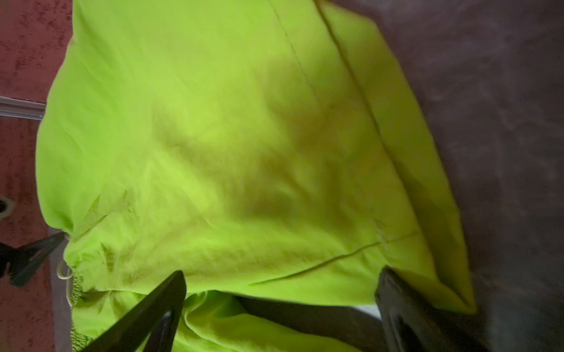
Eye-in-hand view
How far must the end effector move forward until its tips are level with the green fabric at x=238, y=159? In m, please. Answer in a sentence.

The remaining forward travel before the fingers are even with the green fabric at x=238, y=159 is 0.063 metres.

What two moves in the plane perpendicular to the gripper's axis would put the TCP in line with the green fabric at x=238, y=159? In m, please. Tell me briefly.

You'd move 0.026 metres left and 0.033 metres up.

